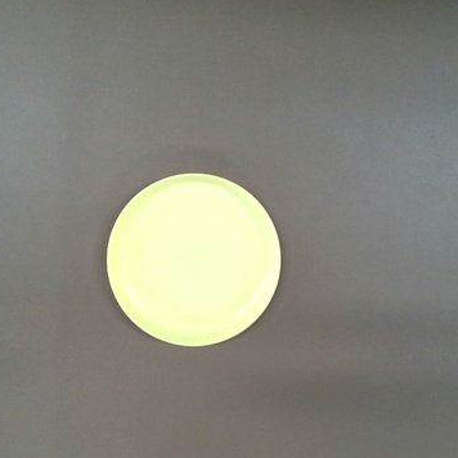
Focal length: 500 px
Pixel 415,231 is 0.0 cm above the tabletop.
